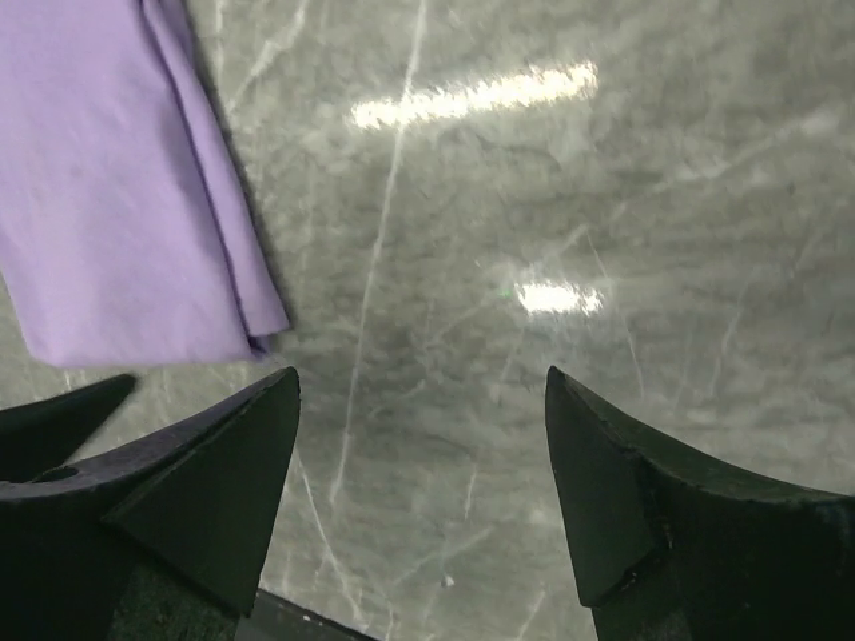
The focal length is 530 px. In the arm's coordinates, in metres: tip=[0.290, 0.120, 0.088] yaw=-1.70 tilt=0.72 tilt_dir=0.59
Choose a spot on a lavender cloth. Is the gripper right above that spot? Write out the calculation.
Lavender cloth: at (131, 261)
Spot straight below the gripper: (523, 306)
Gap right in the picture: about -0.224 m
Gap up in the picture: about -0.003 m
Picture right, in the arm's axes = (cos(yaw), sin(yaw)) = (cos(-1.70), sin(-1.70)) = (-0.129, -0.992)
Picture up, in the arm's axes = (-sin(yaw), cos(yaw)) = (0.992, -0.129)
Move = gap right * picture right + gap up * picture up = -0.224 * (-0.129, -0.992) + (-0.003) * (0.992, -0.129) = (0.026, 0.223) m
New position = tip + move = (0.290, 0.120) + (0.026, 0.223) = (0.316, 0.343) m
Length of the move = sqrt(0.026^2 + 0.223^2) = 0.225 m
Lined up (within 0.02 m)? 0.225 >= 0.02, so no
